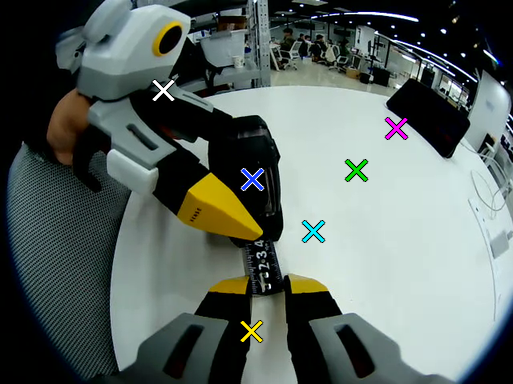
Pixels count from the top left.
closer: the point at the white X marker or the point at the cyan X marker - the point at the white X marker
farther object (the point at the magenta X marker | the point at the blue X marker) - the point at the magenta X marker
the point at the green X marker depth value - 18.4 cm
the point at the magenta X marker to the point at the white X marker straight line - 39.5 cm
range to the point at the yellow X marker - 9.6 cm
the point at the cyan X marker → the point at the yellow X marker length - 9.9 cm
